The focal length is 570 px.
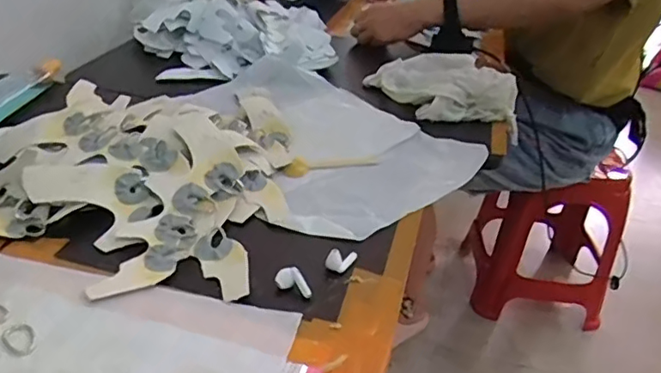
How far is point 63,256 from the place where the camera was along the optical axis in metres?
0.47

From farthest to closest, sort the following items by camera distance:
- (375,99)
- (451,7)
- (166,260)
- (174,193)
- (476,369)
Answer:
(476,369) > (451,7) > (375,99) > (174,193) > (166,260)

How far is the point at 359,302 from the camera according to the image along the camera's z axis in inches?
17.74

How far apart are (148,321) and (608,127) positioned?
3.836 ft

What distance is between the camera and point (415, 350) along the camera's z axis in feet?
4.53

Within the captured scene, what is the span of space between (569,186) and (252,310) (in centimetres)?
106.0

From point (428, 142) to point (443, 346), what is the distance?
897 millimetres

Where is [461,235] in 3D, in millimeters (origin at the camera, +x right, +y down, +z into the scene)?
(426, 158, 1837)

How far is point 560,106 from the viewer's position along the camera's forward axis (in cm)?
123.8

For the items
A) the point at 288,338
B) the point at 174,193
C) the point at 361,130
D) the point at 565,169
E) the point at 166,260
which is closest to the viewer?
the point at 288,338

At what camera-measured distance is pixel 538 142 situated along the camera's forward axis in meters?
1.19

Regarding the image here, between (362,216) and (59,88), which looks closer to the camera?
(362,216)

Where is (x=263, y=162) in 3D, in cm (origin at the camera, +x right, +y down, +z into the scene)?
(-7.1, -2.5, 60.1)

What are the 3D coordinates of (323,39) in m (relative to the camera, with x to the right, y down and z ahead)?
(-0.012, -0.251, 0.974)

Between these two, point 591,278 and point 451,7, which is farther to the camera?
point 591,278

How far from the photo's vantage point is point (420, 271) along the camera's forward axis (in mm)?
1562

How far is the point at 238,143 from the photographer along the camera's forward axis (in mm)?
580

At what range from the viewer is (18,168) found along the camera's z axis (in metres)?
0.52

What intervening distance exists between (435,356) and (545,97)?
0.67 metres

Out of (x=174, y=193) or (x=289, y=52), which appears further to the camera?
(x=289, y=52)

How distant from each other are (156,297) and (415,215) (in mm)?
263

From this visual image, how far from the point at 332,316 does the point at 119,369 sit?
6.09 inches

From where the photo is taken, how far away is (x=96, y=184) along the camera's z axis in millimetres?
516
